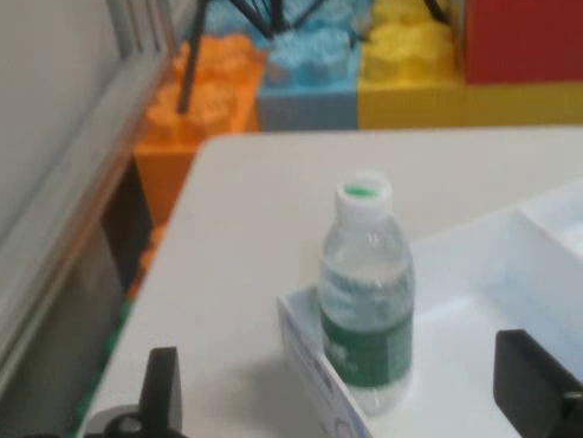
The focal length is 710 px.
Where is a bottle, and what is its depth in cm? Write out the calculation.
Location: (366, 291)
Edges: (318, 294), (414, 294)
Size in pixels = 414 − 318 = 96 px
Actual size ≈ 5.7 cm
Depth = focal length × actual size ÷ size in pixels = 710 × 5.7 ÷ 96 = 42.2 cm
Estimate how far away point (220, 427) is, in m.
0.509
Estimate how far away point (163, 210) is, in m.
1.034
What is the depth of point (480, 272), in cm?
55.8
